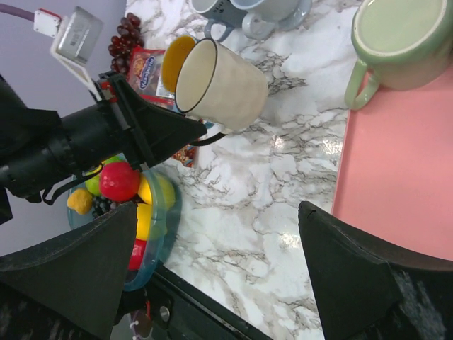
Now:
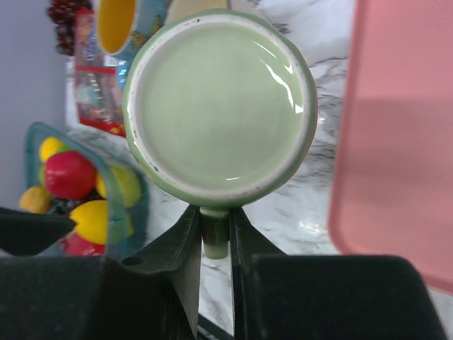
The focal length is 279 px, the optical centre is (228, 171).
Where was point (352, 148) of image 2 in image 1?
[349, 175]
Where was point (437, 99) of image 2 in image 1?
[409, 145]
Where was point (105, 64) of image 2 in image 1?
[156, 94]
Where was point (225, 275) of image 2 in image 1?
[243, 270]
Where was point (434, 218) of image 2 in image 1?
[405, 229]
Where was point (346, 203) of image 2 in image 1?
[342, 216]
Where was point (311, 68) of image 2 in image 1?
[321, 113]
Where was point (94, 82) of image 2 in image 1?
hidden
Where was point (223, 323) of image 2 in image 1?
[239, 311]
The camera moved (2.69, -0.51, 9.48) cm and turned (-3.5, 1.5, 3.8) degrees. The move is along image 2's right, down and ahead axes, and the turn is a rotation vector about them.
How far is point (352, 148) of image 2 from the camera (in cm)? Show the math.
Match in image 1: (349, 175)
Lens distortion: small
Without the rotation = (349, 175) rotated by (3.5, -1.5, -3.8) degrees = (340, 150)
Disparity in x = 340 - 352 = -12 px
Pixels from centre = 340 - 228 = 112 px
Depth = (focal length × move right - pixels from centre × move ahead) / disparity = (279 × 2.69 - 112 × 9.48) / (-12) = (750.51 - 1061.76) / (-12) = -311.25 / (-12) = 25.9 cm
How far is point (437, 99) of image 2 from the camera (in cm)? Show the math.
Match in image 1: (409, 145)
Lens distortion: small
Without the rotation = (409, 145) rotated by (3.5, -1.5, -3.8) degrees = (398, 117)
Disparity in x = 398 - 437 = -39 px
Pixels from centre = 398 - 228 = 170 px
Depth = (focal length × move right - pixels from centre × move ahead) / disparity = (279 × 2.69 - 170 × 9.48) / (-39) = (750.51 - 1611.6) / (-39) = -861.09 / (-39) = 22.1 cm
